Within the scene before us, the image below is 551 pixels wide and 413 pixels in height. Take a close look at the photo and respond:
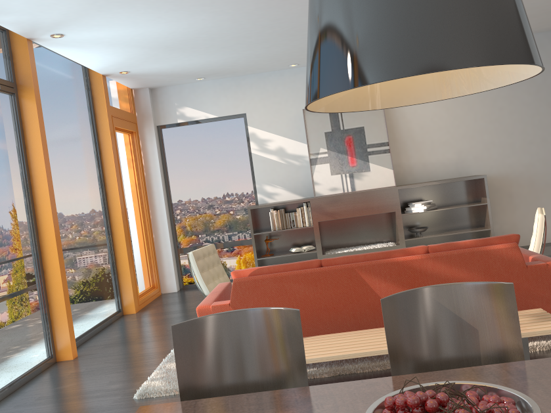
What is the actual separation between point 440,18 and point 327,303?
3175 millimetres

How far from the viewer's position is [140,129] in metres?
8.93

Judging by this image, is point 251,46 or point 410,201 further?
point 410,201

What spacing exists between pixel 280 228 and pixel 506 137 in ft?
12.0

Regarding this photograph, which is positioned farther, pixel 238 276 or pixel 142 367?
pixel 142 367

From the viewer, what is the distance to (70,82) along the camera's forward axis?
705cm

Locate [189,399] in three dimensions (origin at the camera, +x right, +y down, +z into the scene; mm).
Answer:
(-313, 704, 2149)

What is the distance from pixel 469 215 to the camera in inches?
338

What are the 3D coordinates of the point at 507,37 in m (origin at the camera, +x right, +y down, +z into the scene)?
(0.47, -0.34, 1.17)

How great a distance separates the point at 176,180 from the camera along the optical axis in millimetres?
9129

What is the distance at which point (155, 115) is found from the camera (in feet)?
29.6

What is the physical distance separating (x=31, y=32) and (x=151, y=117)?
11.3ft

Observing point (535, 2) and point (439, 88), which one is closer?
point (439, 88)

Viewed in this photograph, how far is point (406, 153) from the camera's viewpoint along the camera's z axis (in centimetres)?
878

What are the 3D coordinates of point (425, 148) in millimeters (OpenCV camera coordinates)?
(2271, -876, 8754)

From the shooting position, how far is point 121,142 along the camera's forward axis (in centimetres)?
836

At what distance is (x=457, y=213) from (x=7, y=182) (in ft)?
20.0

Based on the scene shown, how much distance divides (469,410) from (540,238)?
4.35m

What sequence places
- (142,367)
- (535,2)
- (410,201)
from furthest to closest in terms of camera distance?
(410,201), (535,2), (142,367)

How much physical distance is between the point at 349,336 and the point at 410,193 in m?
5.10

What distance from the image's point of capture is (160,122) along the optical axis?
29.6 ft

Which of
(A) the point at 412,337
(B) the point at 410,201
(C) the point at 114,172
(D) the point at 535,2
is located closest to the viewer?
(A) the point at 412,337

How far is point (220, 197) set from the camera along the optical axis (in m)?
9.09
